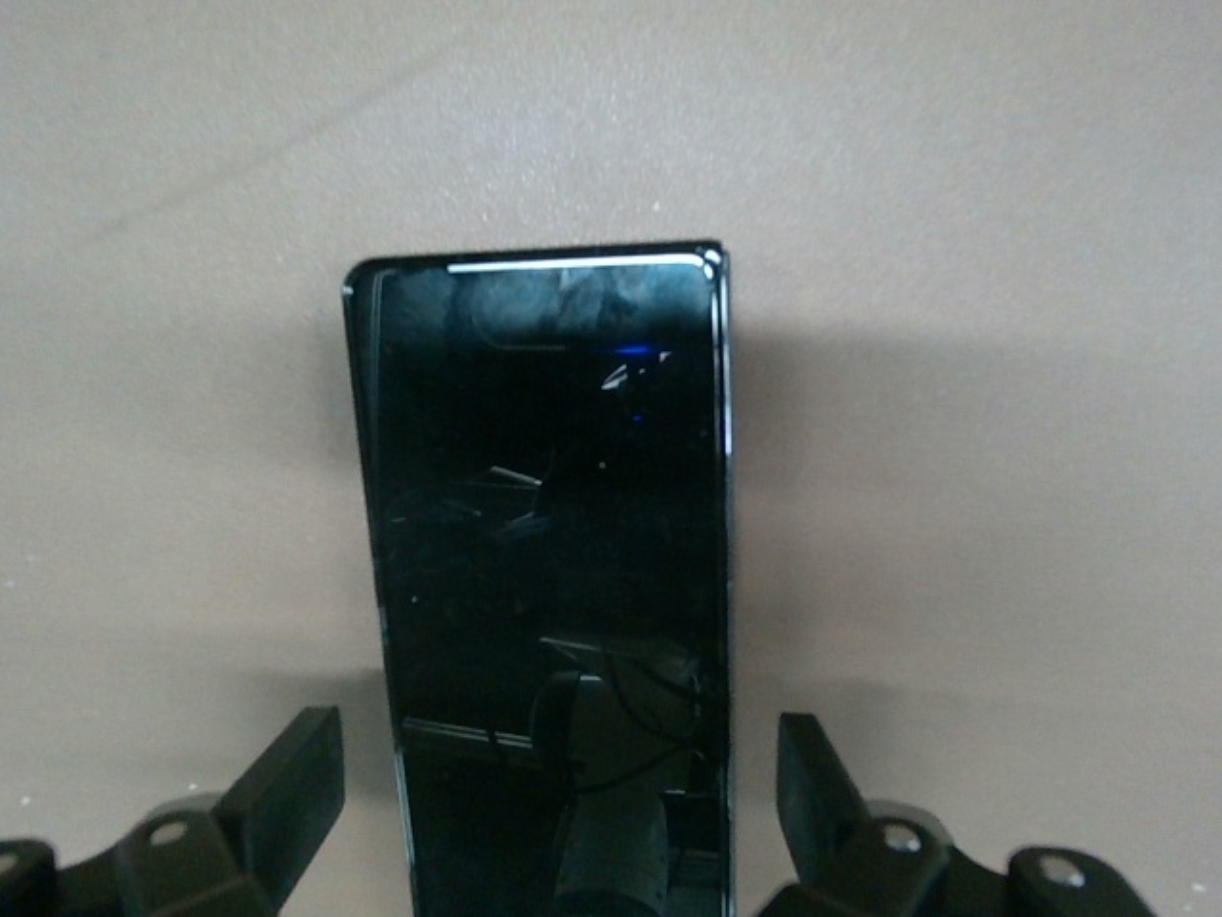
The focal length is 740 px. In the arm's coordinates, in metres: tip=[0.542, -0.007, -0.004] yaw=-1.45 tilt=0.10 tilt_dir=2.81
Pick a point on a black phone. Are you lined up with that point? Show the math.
Black phone: at (545, 575)
Spot straight below the gripper: (567, 730)
Gap right in the picture ≈ -0.002 m
Gap up in the picture ≈ 0.040 m
Picture right, in the arm's axes = (cos(yaw), sin(yaw)) = (cos(-1.45), sin(-1.45)) = (0.121, -0.993)
Picture up, in the arm's axes = (-sin(yaw), cos(yaw)) = (0.993, 0.121)
Move = gap right * picture right + gap up * picture up = -0.002 * (0.121, -0.993) + 0.040 * (0.993, 0.121) = (0.039, 0.007) m
Target = tip + move = (0.542, -0.007) + (0.039, 0.007) = (0.581, 0.000) m
Length of the move = sqrt(0.039^2 + 0.007^2) = 0.040 m
Lined up (within 0.02 m)? 0.040 >= 0.02, so no
